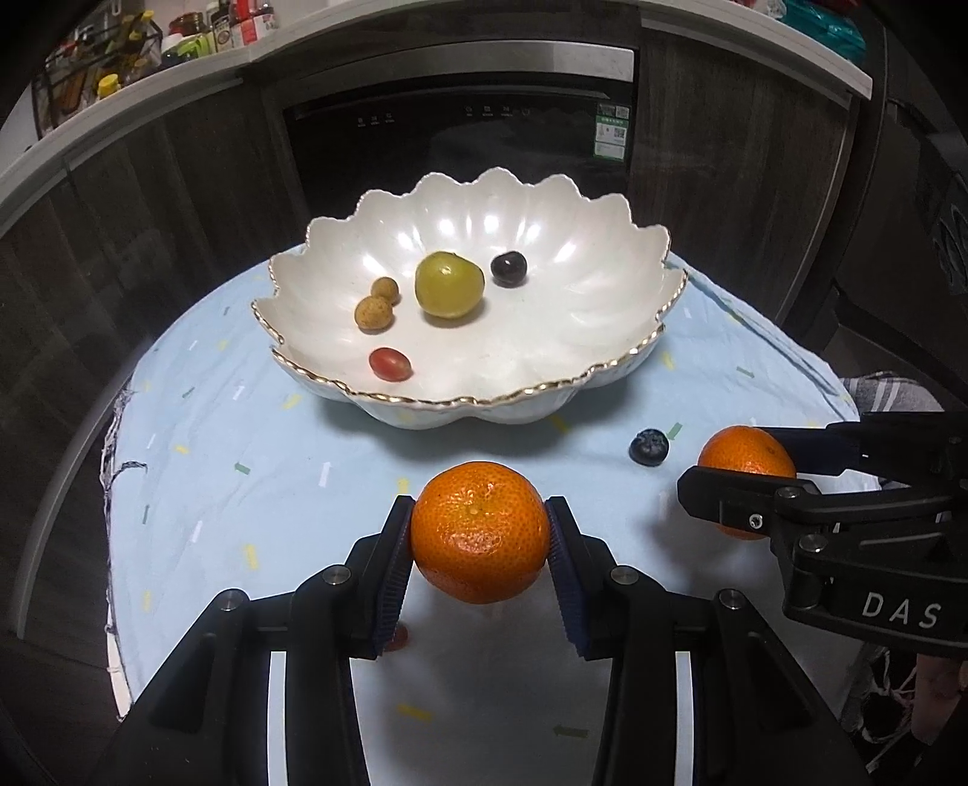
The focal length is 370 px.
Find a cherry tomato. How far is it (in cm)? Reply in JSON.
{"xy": [391, 364], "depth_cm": 22.0}
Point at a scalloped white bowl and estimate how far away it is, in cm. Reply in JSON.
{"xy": [605, 375], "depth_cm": 16.6}
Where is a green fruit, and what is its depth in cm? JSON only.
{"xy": [449, 285], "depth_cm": 23.2}
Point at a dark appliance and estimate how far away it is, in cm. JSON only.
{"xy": [460, 139], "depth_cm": 44.8}
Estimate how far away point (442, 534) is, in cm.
9.7
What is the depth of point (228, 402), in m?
0.235
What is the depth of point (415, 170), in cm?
50.9
